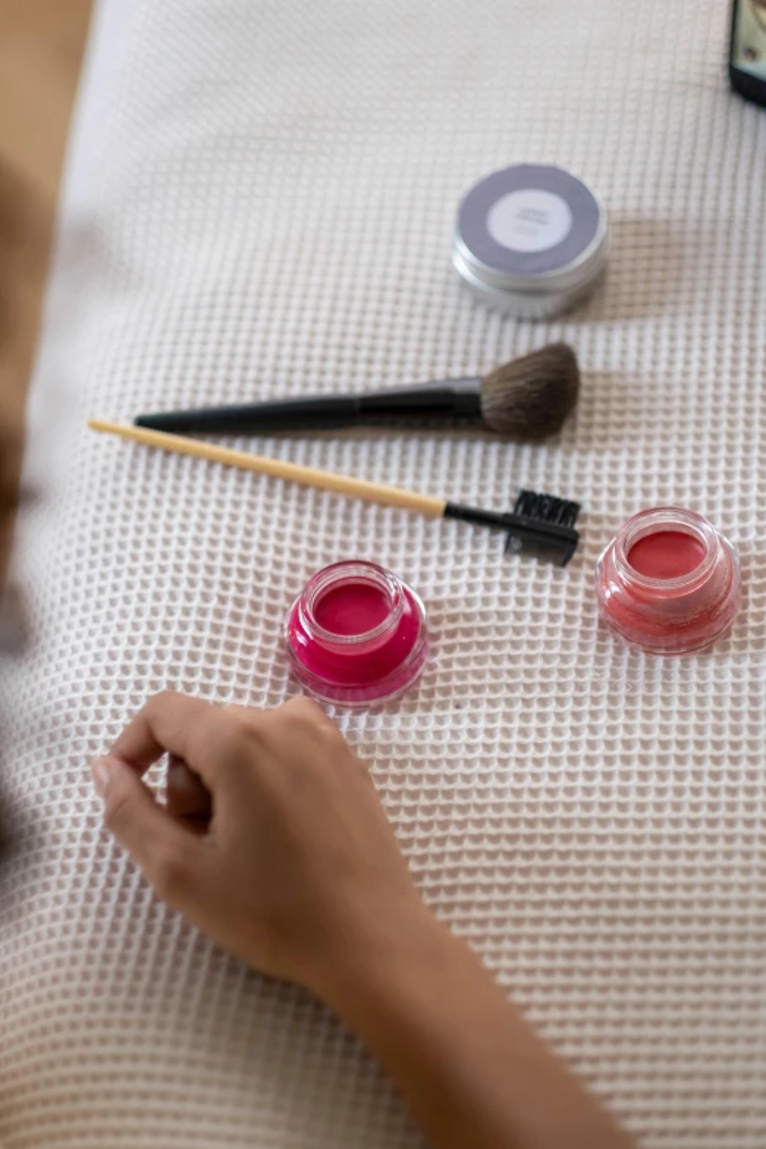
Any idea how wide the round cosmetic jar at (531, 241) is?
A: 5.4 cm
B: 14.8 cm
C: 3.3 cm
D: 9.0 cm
A: 5.4 cm
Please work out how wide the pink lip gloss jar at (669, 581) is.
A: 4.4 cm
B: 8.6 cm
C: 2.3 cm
A: 4.4 cm
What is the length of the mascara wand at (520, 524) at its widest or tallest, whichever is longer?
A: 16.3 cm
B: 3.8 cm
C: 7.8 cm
A: 16.3 cm
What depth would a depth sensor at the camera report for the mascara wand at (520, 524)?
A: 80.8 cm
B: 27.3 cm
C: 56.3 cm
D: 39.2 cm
C: 56.3 cm
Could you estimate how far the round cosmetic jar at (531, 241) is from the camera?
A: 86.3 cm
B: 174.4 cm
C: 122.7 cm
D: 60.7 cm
D: 60.7 cm
